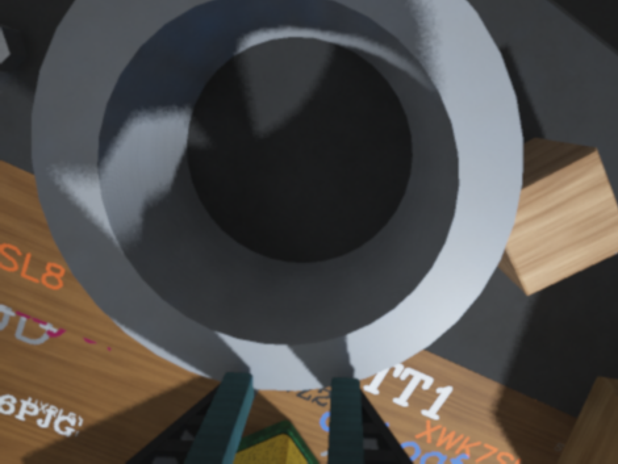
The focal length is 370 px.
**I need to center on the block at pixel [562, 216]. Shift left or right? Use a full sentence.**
The block at pixel [562, 216] lies to the gripper's right.

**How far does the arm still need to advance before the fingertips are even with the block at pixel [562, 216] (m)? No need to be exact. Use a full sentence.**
Only counting the approach direction, the block at pixel [562, 216] is forward of the fingertip plane by 0.02 m.

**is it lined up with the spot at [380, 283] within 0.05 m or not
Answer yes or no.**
Yes

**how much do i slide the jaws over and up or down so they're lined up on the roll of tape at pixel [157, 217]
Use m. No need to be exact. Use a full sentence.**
Getting the TCP in line with the roll of tape takes 0.04 m to the left and 0.04 m up.

